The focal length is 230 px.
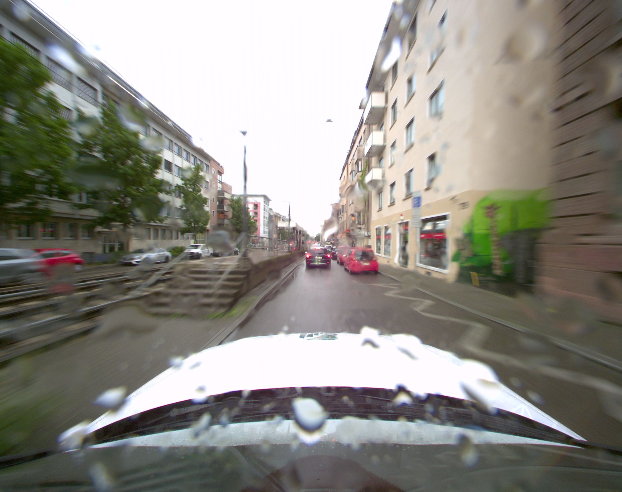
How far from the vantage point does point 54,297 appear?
23.1 feet

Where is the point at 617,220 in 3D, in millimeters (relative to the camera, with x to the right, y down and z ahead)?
(5739, -450, 4415)

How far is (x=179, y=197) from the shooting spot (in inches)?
1387

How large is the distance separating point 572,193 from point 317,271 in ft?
38.6

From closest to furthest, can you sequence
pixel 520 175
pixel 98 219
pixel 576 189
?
pixel 576 189 → pixel 520 175 → pixel 98 219

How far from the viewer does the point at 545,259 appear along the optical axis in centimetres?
555

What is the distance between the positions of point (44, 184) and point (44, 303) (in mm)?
12562

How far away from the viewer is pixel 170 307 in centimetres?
527

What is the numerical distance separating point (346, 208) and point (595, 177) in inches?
1583

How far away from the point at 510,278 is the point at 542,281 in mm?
3484

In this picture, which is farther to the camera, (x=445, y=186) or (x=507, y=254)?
(x=445, y=186)

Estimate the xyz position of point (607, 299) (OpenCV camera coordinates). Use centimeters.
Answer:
(552, 103, 441)

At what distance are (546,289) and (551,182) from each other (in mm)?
2513

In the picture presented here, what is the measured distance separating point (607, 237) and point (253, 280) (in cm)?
828

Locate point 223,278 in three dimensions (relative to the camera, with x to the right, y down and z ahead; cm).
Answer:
(-238, 86, 603)

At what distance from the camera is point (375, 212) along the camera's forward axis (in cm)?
2234

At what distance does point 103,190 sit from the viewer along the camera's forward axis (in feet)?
58.9

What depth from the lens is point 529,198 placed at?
8536mm

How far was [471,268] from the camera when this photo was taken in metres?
8.61

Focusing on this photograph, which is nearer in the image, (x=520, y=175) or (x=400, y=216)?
(x=520, y=175)

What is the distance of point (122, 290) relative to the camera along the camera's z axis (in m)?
7.78

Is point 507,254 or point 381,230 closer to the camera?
point 507,254

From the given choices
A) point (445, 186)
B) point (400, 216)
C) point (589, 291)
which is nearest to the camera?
point (589, 291)
